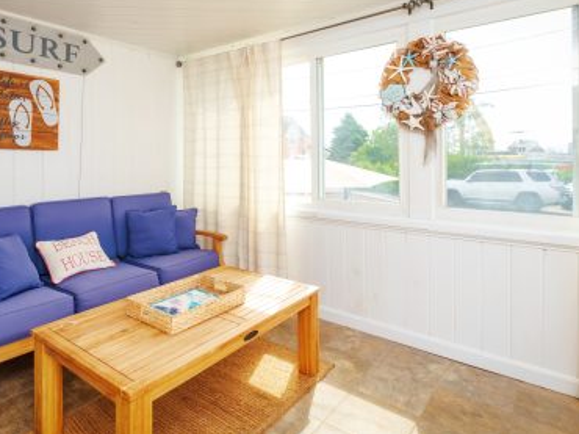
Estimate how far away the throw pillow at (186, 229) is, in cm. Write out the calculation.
Endpoints: (186, 208), (186, 249)
Actual span ≈ 35.0 cm
Span in pixels = 249 − 208 = 41 px
Focal length ≈ 380 px
Distance = focal length × actual span / span in pixels = 380 × 35.0 / 41 = 324.4 cm
